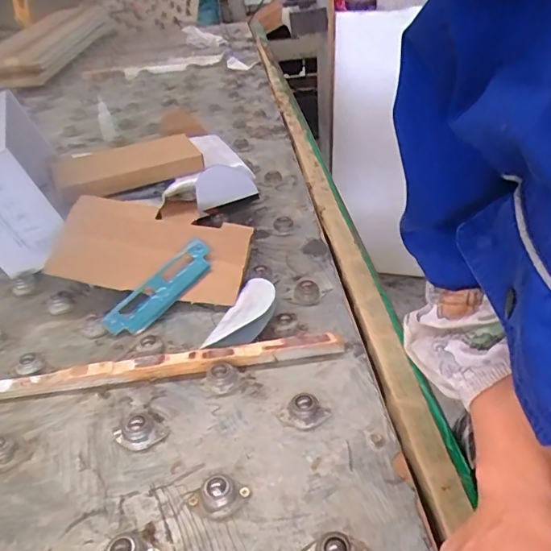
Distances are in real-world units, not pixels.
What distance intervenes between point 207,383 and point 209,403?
0.02 meters

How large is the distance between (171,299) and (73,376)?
131mm

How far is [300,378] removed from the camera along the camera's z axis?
1.504 ft

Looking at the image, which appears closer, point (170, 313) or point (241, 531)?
point (241, 531)

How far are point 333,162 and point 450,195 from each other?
1787 mm

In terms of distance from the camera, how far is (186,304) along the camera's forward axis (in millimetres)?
547

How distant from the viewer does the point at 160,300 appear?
1.784 feet

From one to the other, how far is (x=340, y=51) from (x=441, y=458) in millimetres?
1758

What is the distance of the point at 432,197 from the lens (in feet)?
1.01

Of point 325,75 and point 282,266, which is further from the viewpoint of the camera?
point 325,75

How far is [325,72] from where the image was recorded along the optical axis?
1.94 m

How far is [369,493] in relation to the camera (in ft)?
1.20

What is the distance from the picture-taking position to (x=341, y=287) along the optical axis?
1.863 feet

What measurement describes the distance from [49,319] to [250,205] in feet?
1.03

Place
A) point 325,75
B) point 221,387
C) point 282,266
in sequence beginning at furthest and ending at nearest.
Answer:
point 325,75 → point 282,266 → point 221,387

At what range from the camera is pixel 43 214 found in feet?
1.96

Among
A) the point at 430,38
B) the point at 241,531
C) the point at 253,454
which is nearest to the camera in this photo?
the point at 430,38

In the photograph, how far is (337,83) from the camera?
1.94m

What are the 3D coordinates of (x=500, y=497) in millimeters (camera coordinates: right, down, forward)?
(131, 129, 284)

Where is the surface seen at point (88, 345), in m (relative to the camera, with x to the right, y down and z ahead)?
(-0.198, 0.074, 0.518)

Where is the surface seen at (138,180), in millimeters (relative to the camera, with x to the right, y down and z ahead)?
(-195, -136, 699)

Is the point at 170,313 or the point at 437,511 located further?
the point at 170,313

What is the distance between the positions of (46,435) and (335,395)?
258mm
